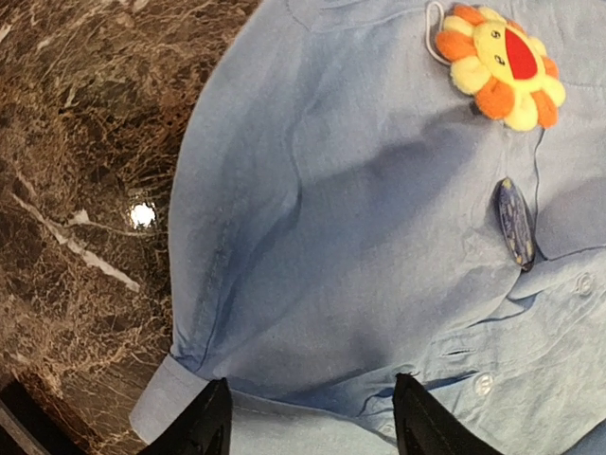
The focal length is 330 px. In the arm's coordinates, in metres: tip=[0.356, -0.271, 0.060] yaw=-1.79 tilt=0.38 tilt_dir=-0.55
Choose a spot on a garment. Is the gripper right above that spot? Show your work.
Garment: pixel (342, 263)
Going straight down, the gripper lands at: (304, 389)
Offset right in the image ≈ 0.014 m
Offset up in the image ≈ 0.041 m
Image right, in the arm's axes = (cos(yaw), sin(yaw)) = (cos(-1.79), sin(-1.79)) = (-0.217, -0.976)
Image up, in the arm's axes = (-sin(yaw), cos(yaw)) = (0.976, -0.217)
Move = offset right × image right + offset up × image up = 0.014 × (-0.217, -0.976) + 0.041 × (0.976, -0.217) = (0.037, -0.023) m
Goal = tip + move = (0.356, -0.271) + (0.037, -0.023) = (0.393, -0.294) m
Length of the move = √(0.037² + (-0.023)²) = 0.044 m
Lined up (within 0.02 m)? 0.044 ≥ 0.02, so no
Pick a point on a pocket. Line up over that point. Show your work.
Pocket: pixel (323, 16)
Going straight down, the gripper lands at: (304, 389)
Offset right in the image ≈ 0.015 m
Offset up in the image ≈ 0.140 m
Image right, in the arm's axes = (cos(yaw), sin(yaw)) = (cos(-1.79), sin(-1.79)) = (-0.217, -0.976)
Image up, in the arm's axes = (-sin(yaw), cos(yaw)) = (0.976, -0.217)
Move = offset right × image right + offset up × image up = 0.015 × (-0.217, -0.976) + 0.140 × (0.976, -0.217) = (0.133, -0.045) m
Goal = tip + move = (0.356, -0.271) + (0.133, -0.045) = (0.489, -0.316) m
Length of the move = √(0.133² + (-0.045)²) = 0.140 m
Lined up already (within 0.02 m)? 0.140 ≥ 0.02, so no
